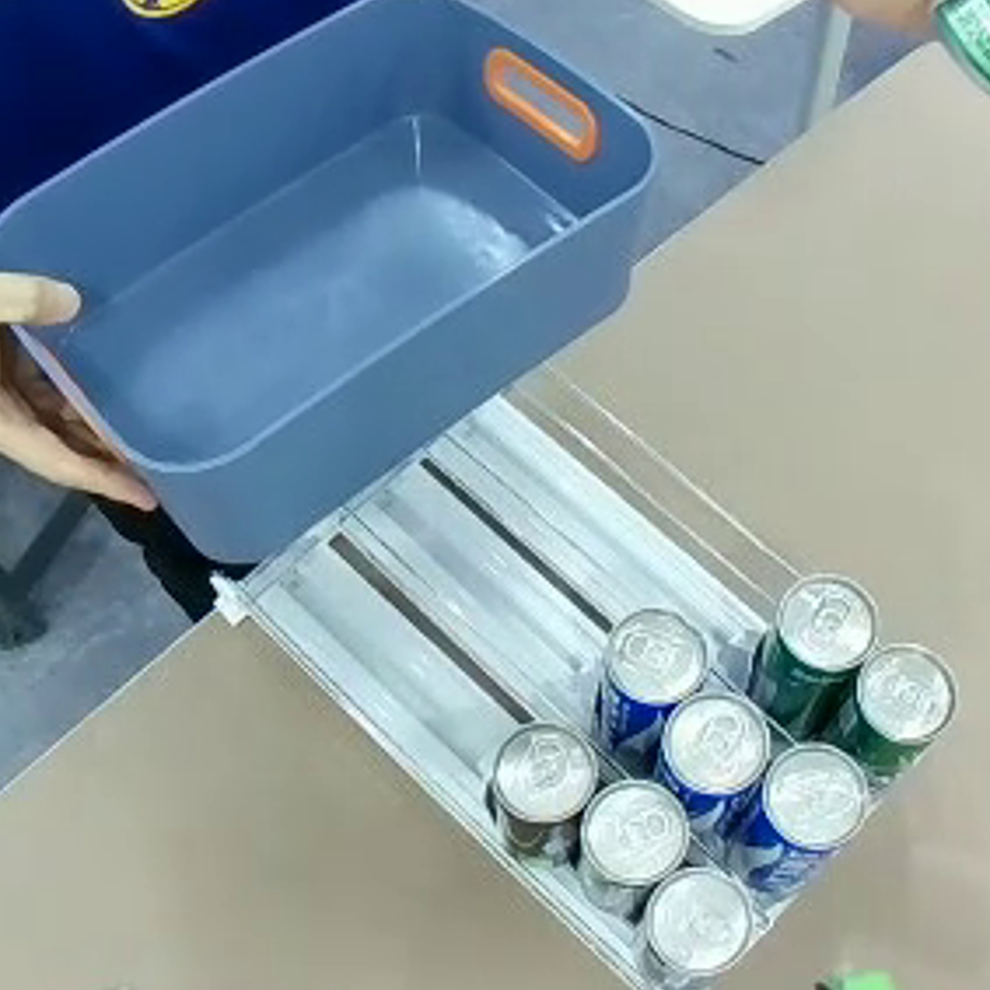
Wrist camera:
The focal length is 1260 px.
(1) Estimate the camera's range to the blue-and-white can at pixel column 813, row 799.
1) 579 mm
2) 1273 mm
Solution: 1
(2) Would you mind estimating how wide the blue-grey plastic bin is?
1) 289 mm
2) 854 mm
3) 497 mm
4) 1468 mm
Solution: 1
